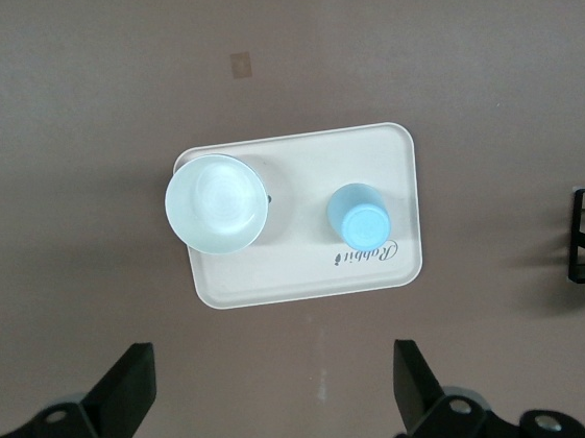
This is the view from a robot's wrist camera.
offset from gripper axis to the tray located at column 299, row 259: right 0.007 meters; down 0.058 meters
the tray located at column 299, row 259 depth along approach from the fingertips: 0.382 meters
